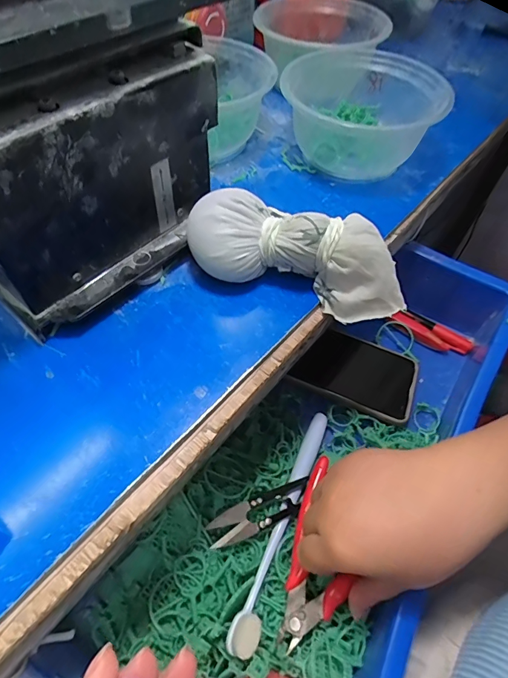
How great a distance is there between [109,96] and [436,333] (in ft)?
1.159

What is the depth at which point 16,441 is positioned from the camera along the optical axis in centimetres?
21.4

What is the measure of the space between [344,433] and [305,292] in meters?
0.146

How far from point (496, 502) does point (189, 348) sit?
191 mm

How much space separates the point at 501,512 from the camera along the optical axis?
0.215 m

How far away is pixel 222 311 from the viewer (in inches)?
10.56

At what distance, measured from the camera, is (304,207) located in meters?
0.334

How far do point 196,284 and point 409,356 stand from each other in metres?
0.239

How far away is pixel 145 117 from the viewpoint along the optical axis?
0.215 meters

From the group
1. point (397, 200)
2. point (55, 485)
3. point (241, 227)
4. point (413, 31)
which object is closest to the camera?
point (55, 485)

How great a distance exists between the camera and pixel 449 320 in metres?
0.423

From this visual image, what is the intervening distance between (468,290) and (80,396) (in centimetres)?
35.3

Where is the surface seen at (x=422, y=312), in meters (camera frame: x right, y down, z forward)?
(0.181, -0.028, 0.436)

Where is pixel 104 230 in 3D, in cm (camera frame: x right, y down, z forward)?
(-8.9, -6.5, 24.3)

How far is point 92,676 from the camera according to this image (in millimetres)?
134

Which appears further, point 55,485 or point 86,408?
point 86,408

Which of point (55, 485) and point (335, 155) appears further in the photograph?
point (335, 155)

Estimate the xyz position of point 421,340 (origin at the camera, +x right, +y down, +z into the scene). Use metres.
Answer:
(0.171, 0.002, 0.415)

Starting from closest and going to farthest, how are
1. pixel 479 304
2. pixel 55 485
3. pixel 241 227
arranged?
pixel 55 485 → pixel 241 227 → pixel 479 304

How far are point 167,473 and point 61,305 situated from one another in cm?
12.0

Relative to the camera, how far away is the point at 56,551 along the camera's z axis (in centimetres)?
18.5

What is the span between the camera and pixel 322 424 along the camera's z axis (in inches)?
14.01
